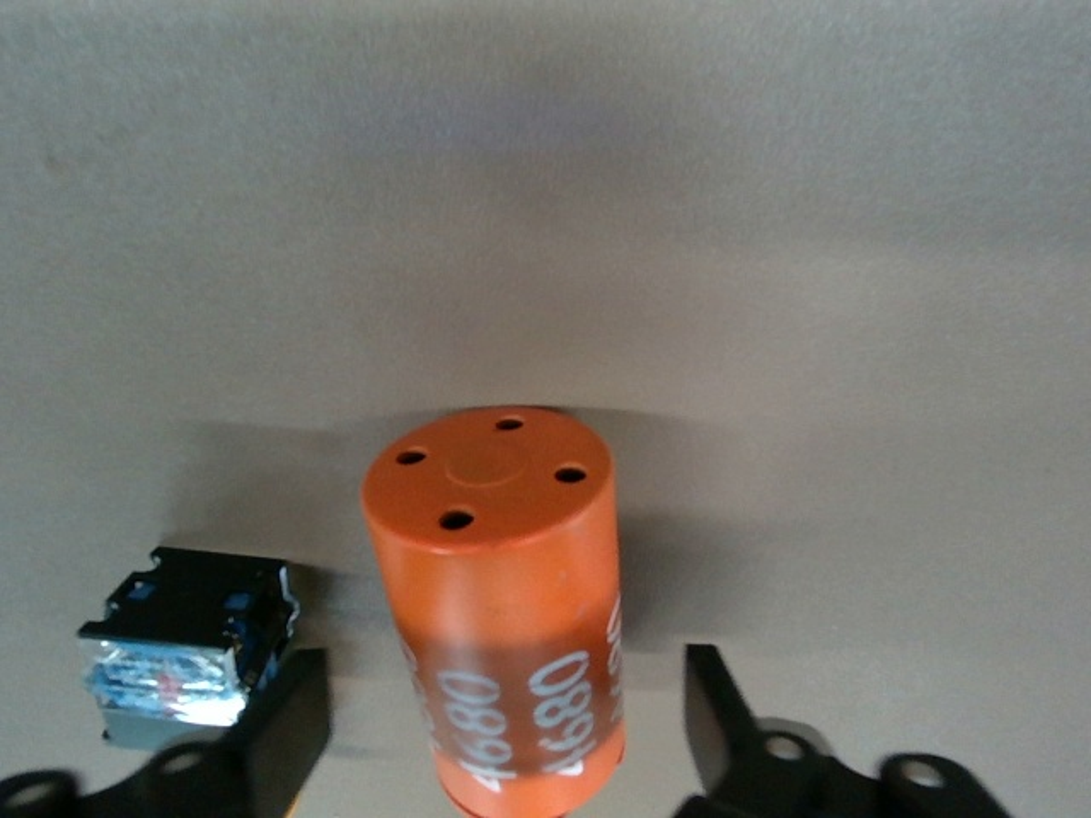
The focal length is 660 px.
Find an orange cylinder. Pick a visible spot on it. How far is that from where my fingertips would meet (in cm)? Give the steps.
Where the fingertips would meet: at (509, 666), depth ≈ 16.4 cm
Orange cylinder: at (490, 510), depth ≈ 10.9 cm
Forward = object depth - fingertip depth = 10.9 - 16.4 = -5.5 cm
Right of the fingertips ≈ 0.0 cm
Down from the fingertips ≈ -4.7 cm
Straight-line distance = √(forward² + right² + down²) = √((-5.5)² + 0.0² + (-4.7)²) = 7.2 cm
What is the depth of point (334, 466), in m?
0.147
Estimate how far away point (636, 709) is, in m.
0.184
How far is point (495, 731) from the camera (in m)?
0.123
